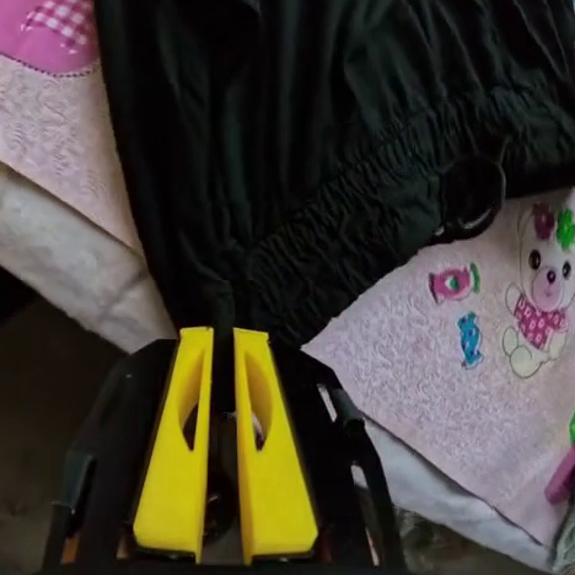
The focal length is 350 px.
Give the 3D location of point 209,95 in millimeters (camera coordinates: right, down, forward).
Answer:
(-29, -82, 133)

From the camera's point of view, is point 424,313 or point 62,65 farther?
point 424,313

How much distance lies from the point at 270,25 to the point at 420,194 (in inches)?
3.89

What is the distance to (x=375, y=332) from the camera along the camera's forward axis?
0.593 ft

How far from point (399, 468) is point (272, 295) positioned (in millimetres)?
161

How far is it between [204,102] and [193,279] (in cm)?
7.5

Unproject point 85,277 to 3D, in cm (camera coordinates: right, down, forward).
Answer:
(-9.4, -0.7, 14.3)

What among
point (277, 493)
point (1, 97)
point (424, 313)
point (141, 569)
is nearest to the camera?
point (141, 569)

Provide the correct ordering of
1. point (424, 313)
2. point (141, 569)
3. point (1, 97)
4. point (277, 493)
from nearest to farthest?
point (141, 569), point (277, 493), point (1, 97), point (424, 313)

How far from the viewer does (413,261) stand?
0.578 feet

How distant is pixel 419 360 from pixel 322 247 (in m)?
0.09

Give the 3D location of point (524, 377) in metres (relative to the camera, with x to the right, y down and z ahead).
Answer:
(0.173, 0.058, 0.216)

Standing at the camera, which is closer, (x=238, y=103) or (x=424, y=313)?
(x=238, y=103)

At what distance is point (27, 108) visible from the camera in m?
0.12

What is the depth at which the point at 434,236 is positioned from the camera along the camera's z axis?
0.17 meters

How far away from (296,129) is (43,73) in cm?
11.7

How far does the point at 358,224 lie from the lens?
150mm

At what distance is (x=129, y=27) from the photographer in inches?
4.47

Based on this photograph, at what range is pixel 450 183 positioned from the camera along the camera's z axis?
0.539ft

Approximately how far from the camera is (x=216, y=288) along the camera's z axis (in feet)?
0.45

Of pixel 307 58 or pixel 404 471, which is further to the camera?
pixel 404 471

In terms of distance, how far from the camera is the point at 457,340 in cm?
19.5

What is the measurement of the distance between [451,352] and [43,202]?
0.763 ft
